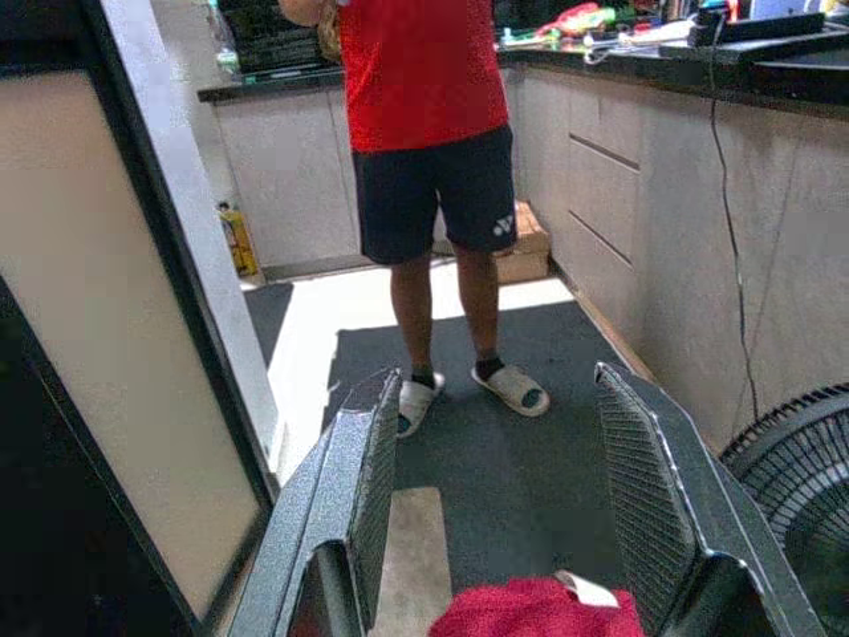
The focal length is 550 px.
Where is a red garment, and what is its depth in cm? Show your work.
Position in the image: (422, 78)
Opposite edges: (347, 78), (496, 62)
Size in pixels = sqrt((496 - 347)**2 + (78 - 62)**2) = 150 px
Actual size ~ 29.9 cm
Distance from the camera = focal length * actual size / size in pixels = 550 * 29.9 / 150 = 109.6 cm
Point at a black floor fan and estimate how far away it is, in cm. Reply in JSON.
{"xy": [788, 458], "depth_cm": 50.6}
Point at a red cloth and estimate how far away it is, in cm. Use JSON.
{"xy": [525, 607], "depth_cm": 31.1}
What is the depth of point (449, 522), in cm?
114.5
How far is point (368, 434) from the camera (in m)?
0.085
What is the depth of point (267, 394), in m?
1.265
